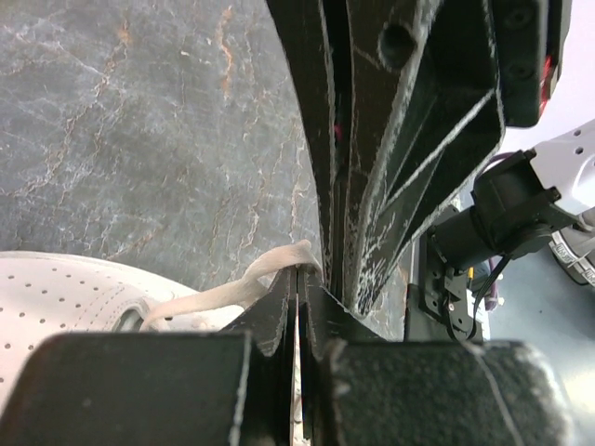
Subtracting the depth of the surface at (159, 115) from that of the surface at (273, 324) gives -0.23 m.
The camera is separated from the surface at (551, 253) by 0.67 m.
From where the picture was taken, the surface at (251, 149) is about 0.36 m away.
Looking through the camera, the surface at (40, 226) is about 0.22 m away.
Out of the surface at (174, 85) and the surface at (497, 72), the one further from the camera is the surface at (174, 85).
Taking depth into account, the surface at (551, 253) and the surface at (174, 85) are 0.69 m apart.
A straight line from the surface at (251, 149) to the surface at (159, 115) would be 0.09 m long.
